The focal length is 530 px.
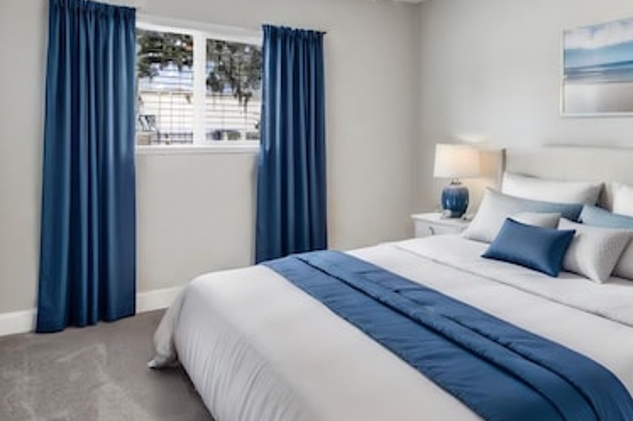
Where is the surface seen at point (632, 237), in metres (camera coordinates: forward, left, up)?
(2.57, -1.60, -0.14)

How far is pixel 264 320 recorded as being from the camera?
230 cm

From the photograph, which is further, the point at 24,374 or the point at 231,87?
the point at 231,87

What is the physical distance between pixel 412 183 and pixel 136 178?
2507 mm

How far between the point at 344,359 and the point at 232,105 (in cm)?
293

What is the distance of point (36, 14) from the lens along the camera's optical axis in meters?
3.56

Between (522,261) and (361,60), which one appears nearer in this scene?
(522,261)

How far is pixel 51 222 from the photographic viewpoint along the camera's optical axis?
371 centimetres

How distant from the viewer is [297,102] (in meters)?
4.38

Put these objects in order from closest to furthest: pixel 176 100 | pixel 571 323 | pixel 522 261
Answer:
pixel 571 323 → pixel 522 261 → pixel 176 100

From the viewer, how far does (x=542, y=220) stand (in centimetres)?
296

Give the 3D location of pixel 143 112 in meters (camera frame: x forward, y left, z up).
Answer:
(4.06, 1.26, 0.74)

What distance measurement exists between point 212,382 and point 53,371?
1269 mm

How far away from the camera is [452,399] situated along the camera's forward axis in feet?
5.20

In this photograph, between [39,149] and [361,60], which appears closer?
[39,149]

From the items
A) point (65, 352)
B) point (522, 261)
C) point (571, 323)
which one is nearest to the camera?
point (571, 323)

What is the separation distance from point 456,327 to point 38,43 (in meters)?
3.21

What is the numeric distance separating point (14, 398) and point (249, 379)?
1.51 meters

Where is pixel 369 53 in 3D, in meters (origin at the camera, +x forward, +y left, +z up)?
(4.74, -0.49, 1.44)

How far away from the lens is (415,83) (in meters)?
5.02

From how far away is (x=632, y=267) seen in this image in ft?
8.25

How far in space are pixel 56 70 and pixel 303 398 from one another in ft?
9.50

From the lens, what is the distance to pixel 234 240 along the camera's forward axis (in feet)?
14.4
